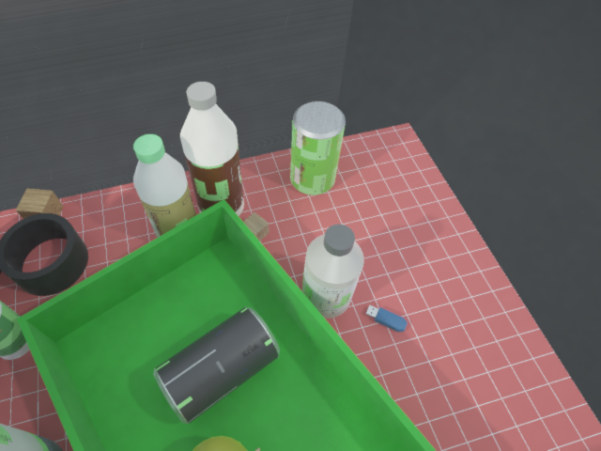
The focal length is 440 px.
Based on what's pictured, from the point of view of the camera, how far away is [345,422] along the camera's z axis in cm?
47.2

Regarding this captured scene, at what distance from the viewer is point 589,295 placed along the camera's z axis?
1329 millimetres

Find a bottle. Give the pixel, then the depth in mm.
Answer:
(161,185), 472 mm

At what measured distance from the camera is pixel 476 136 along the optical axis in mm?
1659

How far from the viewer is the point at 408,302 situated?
555 mm

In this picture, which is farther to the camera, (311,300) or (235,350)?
(311,300)

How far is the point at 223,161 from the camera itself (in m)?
0.504

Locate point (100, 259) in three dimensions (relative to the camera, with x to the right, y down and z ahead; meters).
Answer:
(-0.265, 0.046, 0.564)

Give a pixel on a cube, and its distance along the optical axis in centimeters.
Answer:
[257, 225], 57.4 centimeters

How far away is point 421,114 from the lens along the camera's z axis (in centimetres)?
171.3

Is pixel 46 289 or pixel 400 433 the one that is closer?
pixel 400 433

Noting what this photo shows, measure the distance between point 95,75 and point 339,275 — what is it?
24.74 inches

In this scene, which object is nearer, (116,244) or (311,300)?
(311,300)

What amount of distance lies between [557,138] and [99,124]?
1.564 meters

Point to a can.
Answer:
(315, 147)

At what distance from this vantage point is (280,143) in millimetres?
1098

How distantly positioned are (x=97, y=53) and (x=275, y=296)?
554 millimetres

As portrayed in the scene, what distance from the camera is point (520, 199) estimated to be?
150.9 cm

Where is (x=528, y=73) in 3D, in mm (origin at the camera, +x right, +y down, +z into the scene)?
(923, -618, 1866)

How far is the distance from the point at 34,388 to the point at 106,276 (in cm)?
15.1

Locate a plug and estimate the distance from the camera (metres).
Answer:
[387, 318], 0.531 metres
